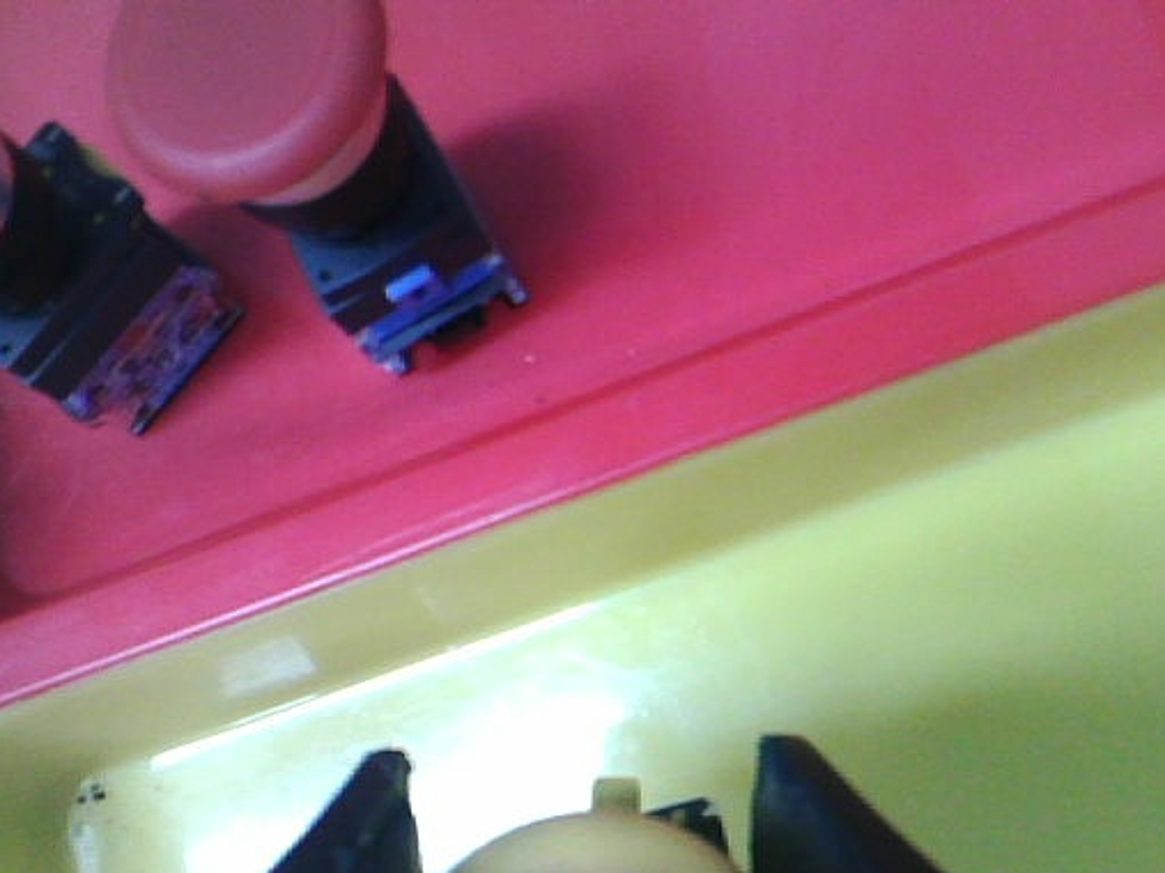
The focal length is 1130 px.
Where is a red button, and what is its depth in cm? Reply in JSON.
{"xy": [235, 93], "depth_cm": 14.8}
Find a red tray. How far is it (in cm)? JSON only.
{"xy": [766, 207], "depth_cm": 21.3}
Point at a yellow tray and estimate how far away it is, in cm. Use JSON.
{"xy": [1016, 575], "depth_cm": 19.7}
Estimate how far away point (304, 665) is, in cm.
20.3
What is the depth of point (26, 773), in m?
0.204
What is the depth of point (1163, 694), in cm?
19.0
